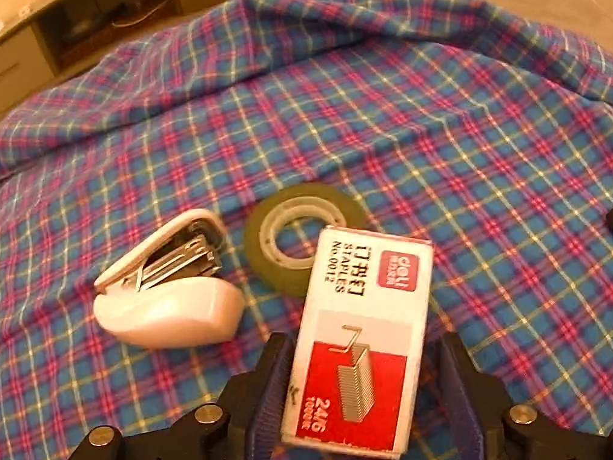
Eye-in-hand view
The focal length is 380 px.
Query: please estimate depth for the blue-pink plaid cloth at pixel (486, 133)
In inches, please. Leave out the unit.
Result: 7.1
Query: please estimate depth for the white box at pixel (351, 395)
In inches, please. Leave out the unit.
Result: 4.0
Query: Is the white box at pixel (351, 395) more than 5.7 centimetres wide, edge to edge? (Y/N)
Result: N
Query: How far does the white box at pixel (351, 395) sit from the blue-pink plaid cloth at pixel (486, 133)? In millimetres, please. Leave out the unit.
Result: 146
